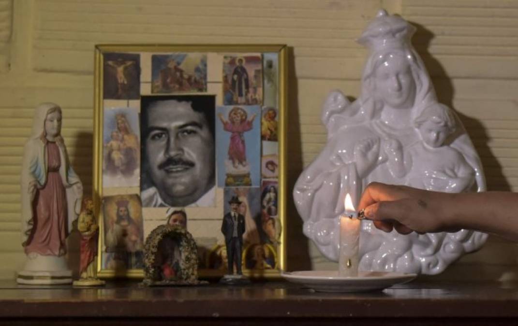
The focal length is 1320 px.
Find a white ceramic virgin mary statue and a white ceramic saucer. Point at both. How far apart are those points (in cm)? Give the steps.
White ceramic virgin mary statue: pixel (391, 154), depth ≈ 171.5 cm
White ceramic saucer: pixel (348, 282), depth ≈ 146.6 cm
Difference in the image plane ≈ 16.0 cm
Depth difference = 171.5 − 146.6 = 24.9 cm
Straight-line distance = √(difference in the image plane² + depth difference²) = √(16.0² + 24.9²) = 29.6 cm
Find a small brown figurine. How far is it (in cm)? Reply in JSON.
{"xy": [88, 245], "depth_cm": 164.9}
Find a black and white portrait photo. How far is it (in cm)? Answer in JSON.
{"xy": [177, 151], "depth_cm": 175.3}
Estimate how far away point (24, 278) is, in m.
1.65
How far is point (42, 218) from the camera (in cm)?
165.4
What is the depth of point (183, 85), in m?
1.77
